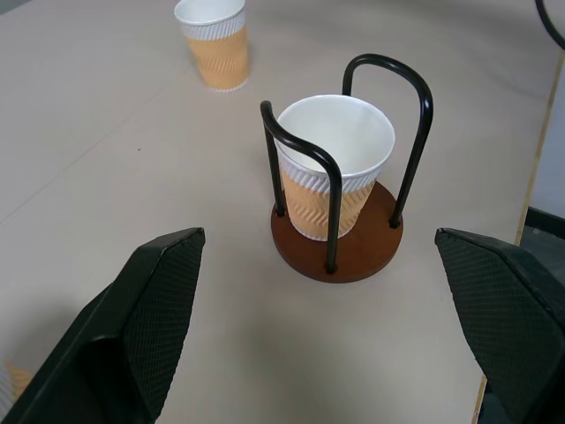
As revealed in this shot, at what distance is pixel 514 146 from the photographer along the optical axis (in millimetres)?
323

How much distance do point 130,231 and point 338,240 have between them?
178 mm

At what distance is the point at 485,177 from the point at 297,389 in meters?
0.237

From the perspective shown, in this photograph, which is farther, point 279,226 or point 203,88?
point 203,88

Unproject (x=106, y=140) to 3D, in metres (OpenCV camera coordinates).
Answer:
(-0.191, -0.080, 0.375)

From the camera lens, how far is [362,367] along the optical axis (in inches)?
8.76

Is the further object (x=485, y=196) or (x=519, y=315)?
(x=485, y=196)

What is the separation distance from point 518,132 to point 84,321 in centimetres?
39.0

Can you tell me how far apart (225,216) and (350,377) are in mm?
159

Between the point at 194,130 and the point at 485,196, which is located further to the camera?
the point at 194,130

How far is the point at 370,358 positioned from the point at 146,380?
0.190m

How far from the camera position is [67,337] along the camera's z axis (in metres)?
0.059

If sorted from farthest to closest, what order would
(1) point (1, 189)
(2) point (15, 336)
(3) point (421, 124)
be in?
(1) point (1, 189) → (2) point (15, 336) → (3) point (421, 124)

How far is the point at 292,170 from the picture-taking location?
0.641ft

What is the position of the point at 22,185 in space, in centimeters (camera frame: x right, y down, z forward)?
(-26.2, -2.9, 34.6)

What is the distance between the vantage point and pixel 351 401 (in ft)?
0.694

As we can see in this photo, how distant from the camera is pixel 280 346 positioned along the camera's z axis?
0.234m

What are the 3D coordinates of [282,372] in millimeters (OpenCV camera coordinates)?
(0, 103, 224)

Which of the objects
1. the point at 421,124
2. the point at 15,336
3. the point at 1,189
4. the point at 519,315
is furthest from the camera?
the point at 1,189

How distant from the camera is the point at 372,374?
21.9 centimetres

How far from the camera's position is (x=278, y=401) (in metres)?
0.214

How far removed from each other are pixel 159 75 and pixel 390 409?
43.3 centimetres

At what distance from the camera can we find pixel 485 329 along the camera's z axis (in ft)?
0.260
